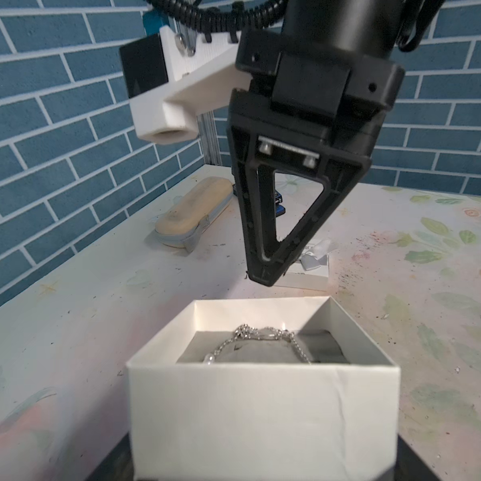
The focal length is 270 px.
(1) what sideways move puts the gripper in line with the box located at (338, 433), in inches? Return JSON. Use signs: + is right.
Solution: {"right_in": 0.6}
